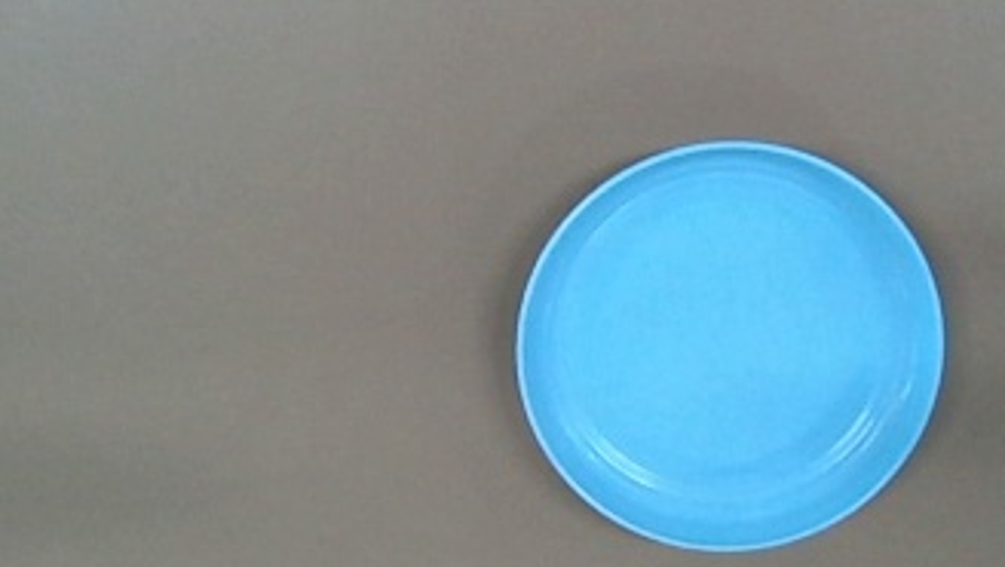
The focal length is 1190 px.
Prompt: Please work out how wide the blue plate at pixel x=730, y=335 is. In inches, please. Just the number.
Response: 7.8

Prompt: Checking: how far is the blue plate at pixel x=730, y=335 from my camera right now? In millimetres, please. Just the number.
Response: 567

